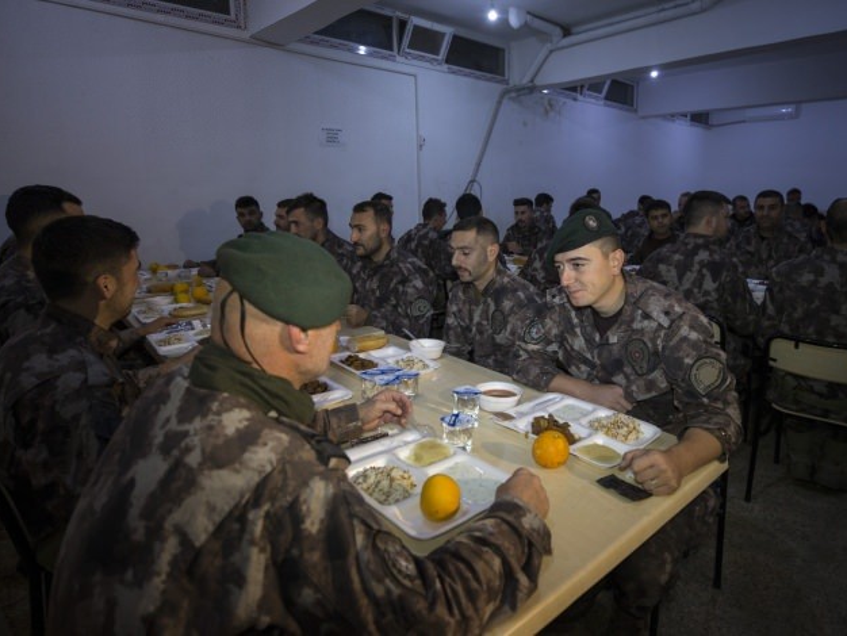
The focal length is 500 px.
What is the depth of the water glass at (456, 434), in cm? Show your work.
Endpoints: (459, 411), (459, 448)
True span ≈ 13.0 cm
Apparent span = 448 - 411 = 37 px
Depth = focal length · true span / apparent span = 500 · 13.0 / 37 = 175.7 cm
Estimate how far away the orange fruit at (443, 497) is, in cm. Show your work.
Endpoints: (440, 473), (440, 522)
True span ≈ 12.8 cm
Apparent span = 522 - 473 = 49 px
Depth = focal length · true span / apparent span = 500 · 12.8 / 49 = 130.6 cm
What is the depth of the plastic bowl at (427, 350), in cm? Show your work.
Endpoints: (409, 346), (443, 350)
True span ≈ 18.9 cm
Apparent span = √((443 - 409)² + (350 - 346)²) = 34 px
Depth = focal length · true span / apparent span = 500 · 18.9 / 34 = 277.9 cm
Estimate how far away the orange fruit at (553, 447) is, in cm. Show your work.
Endpoints: (550, 430), (550, 469)
True span ≈ 12.5 cm
Apparent span = 469 - 430 = 39 px
Depth = focal length · true span / apparent span = 500 · 12.5 / 39 = 160.3 cm
